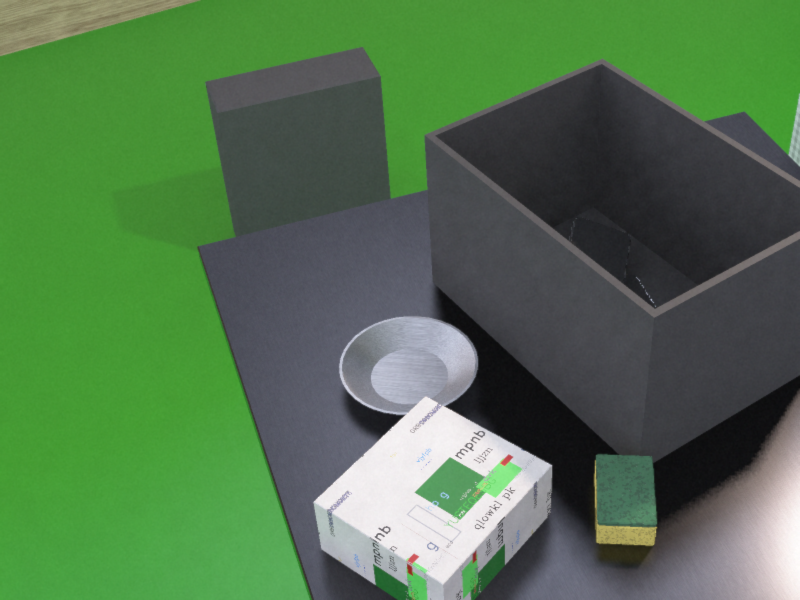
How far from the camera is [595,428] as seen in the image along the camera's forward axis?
1329 mm

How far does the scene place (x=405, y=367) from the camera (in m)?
1.419

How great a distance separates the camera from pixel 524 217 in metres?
1.272

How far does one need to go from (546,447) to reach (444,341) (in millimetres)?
189

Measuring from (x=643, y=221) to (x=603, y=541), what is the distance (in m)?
0.474

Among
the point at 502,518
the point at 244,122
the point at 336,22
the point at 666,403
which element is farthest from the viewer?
the point at 336,22

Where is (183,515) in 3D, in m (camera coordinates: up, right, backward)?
(-0.436, -0.438, -2.491)

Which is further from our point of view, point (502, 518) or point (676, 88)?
point (676, 88)

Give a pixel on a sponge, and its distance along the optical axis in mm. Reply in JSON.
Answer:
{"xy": [625, 500], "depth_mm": 1218}

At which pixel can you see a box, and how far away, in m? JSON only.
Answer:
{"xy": [434, 507], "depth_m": 1.175}

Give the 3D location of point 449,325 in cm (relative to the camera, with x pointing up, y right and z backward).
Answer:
(-3.0, 5.8, -143.8)

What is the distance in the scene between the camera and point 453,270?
146.9 cm

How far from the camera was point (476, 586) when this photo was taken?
1.175 meters

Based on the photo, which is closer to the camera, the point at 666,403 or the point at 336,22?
the point at 666,403

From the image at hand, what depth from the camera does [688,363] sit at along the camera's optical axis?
1.225 meters

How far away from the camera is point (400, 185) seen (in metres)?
3.277

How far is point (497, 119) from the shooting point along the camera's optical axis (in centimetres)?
142.8

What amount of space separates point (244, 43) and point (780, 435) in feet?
9.463

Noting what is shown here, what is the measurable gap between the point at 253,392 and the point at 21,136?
7.930 feet
